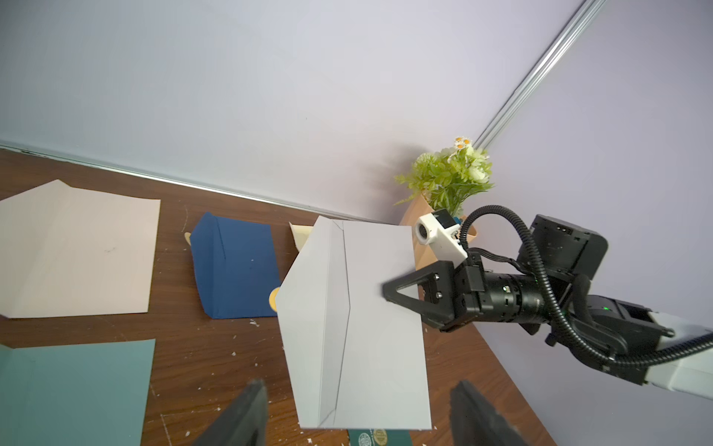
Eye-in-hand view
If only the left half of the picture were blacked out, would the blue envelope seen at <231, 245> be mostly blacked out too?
yes

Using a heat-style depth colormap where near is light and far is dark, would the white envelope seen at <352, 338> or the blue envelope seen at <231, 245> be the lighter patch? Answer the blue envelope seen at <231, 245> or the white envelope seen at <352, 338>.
the white envelope

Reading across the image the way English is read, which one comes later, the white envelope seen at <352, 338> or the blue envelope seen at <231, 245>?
the white envelope

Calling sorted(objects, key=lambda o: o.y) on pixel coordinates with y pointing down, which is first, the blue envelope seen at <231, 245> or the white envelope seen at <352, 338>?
the blue envelope

